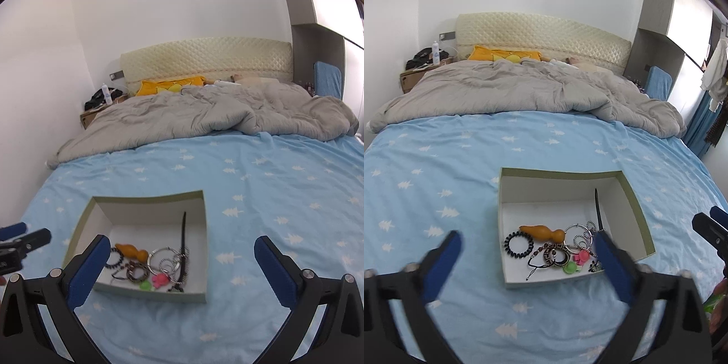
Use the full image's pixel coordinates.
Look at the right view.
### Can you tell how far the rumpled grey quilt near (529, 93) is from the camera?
61.5 cm from the camera.

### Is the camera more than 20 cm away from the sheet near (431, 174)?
yes

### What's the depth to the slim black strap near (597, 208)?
Around 33.9 cm.

